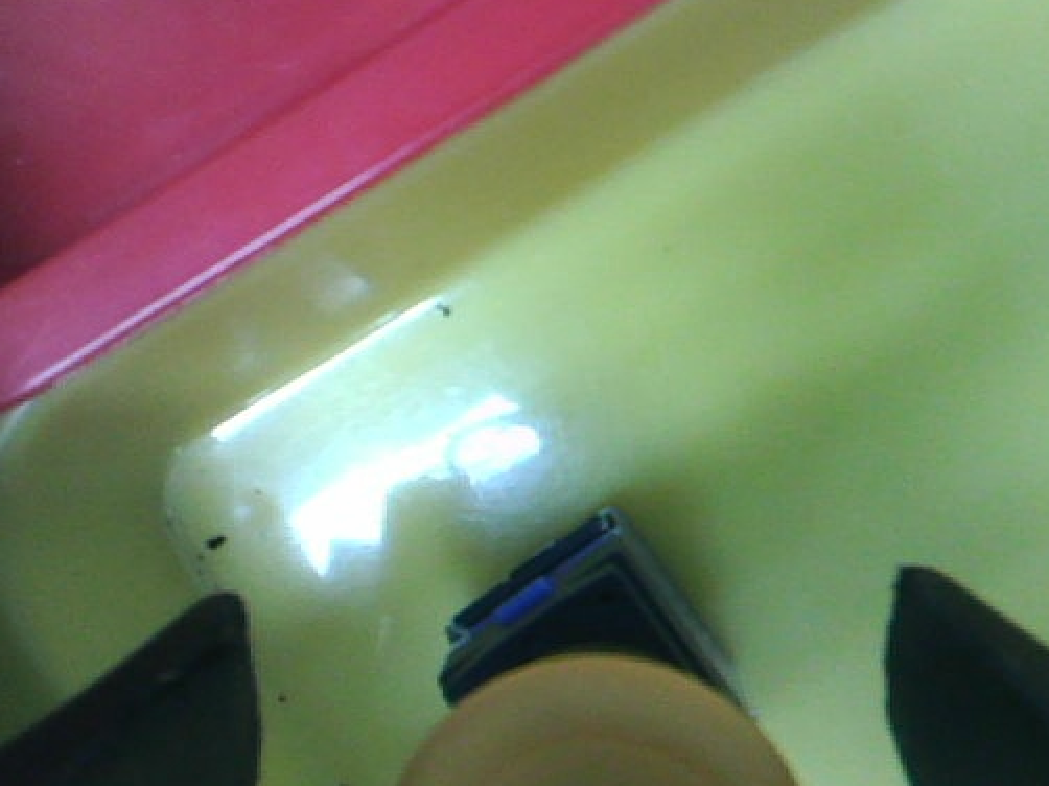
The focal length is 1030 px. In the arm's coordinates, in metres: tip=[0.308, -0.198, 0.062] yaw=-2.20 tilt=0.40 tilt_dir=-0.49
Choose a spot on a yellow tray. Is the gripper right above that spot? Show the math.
Yellow tray: pixel (841, 279)
Going straight down, the gripper lands at: (588, 664)
Gap right in the picture ~ 0.039 m
Gap up in the picture ~ 0.048 m
Picture right, in the arm's axes = (cos(yaw), sin(yaw)) = (cos(-2.20), sin(-2.20)) = (-0.589, -0.808)
Picture up, in the arm's axes = (-sin(yaw), cos(yaw)) = (0.808, -0.589)
Move = gap right * picture right + gap up * picture up = 0.039 * (-0.589, -0.808) + 0.048 * (0.808, -0.589) = (0.016, -0.060) m
Goal = tip + move = (0.308, -0.198) + (0.016, -0.060) = (0.324, -0.258) m
Distance to move = sqrt(0.016**2 + (-0.060)**2) = 0.062 m
Lined up (within 0.02 m)? 0.062 >= 0.02, so no
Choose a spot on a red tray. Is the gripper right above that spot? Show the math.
Red tray: pixel (134, 107)
Going straight down, the gripper lands at: (588, 664)
Gap right in the picture ~ -0.072 m
Gap up in the picture ~ 0.079 m
Picture right, in the arm's axes = (cos(yaw), sin(yaw)) = (cos(-2.20), sin(-2.20)) = (-0.589, -0.808)
Picture up, in the arm's axes = (-sin(yaw), cos(yaw)) = (0.808, -0.589)
Move = gap right * picture right + gap up * picture up = -0.072 * (-0.589, -0.808) + 0.079 * (0.808, -0.589) = (0.106, 0.012) m
Goal = tip + move = (0.308, -0.198) + (0.106, 0.012) = (0.414, -0.186) m
Distance to move = sqrt(0.106**2 + 0.012**2) = 0.107 m
Lined up (within 0.02 m)? 0.107 >= 0.02, so no
